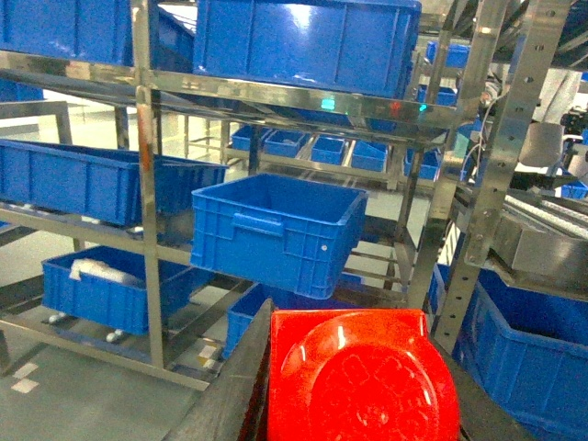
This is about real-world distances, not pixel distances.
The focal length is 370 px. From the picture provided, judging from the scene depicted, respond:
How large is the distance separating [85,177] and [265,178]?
496 millimetres

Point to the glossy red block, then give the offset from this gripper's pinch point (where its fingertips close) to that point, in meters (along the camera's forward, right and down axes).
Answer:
(361, 377), offset (-0.038, 0.002, 0.003)

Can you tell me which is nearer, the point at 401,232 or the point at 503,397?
the point at 503,397

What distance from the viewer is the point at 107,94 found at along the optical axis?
43.59 inches

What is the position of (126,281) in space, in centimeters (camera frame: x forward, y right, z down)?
(124.9, -58.6, 17.8)

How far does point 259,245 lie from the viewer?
0.749 meters

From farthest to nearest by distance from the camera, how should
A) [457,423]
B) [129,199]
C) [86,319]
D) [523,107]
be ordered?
[86,319] > [129,199] > [523,107] > [457,423]

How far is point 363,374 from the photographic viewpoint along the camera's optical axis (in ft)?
0.208

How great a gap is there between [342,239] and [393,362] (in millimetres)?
712

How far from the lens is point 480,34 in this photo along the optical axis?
2.032 ft

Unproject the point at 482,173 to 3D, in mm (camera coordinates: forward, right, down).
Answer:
(718, 361, -110)

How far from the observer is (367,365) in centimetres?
6.4

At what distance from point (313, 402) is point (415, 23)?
2.683 feet

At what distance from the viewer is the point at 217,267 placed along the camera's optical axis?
0.792 m

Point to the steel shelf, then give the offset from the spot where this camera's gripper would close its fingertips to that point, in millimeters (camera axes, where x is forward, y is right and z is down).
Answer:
(147, 184), offset (762, -364, -129)

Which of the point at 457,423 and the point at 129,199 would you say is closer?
the point at 457,423

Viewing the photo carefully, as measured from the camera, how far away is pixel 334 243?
0.714m

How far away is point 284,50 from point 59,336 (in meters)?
1.117

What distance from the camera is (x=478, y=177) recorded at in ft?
2.392
